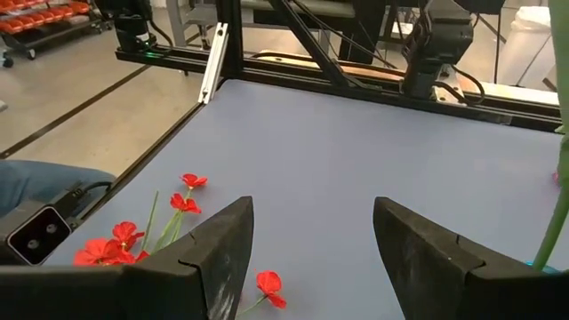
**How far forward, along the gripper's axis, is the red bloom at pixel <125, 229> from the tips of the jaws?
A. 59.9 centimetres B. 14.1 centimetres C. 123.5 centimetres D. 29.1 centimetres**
B.

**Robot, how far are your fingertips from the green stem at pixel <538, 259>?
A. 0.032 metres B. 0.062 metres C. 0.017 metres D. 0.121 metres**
D.

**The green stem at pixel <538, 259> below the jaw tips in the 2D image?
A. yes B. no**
A.

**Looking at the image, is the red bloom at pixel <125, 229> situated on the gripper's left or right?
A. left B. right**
A.

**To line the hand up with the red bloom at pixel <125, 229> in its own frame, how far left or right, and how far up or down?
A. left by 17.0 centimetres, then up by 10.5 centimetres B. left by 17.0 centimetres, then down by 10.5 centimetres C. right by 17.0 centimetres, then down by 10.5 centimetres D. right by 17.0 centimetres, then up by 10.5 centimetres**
B.

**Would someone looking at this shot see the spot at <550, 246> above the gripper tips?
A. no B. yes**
A.

